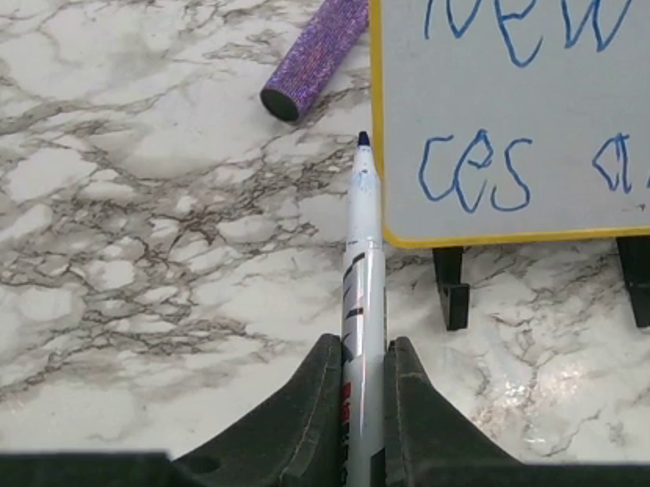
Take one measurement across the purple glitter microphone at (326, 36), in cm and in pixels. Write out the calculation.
Real span ~ 3.7 cm
Opposite edges: (309, 24), (348, 51)
Span in the image = sqrt((348 - 309)**2 + (51 - 24)**2) = 47 px
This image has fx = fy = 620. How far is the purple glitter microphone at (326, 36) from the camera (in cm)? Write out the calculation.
Depth = focal length * real span / span in the image = 620 * 3.7 / 47 = 48.8 cm
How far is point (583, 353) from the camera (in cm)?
42.7
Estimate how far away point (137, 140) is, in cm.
45.2
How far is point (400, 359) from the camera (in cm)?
12.6
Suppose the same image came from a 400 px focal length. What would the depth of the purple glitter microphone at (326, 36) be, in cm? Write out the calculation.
Depth = focal length * real span / span in the image = 400 * 3.7 / 47 = 31.5 cm
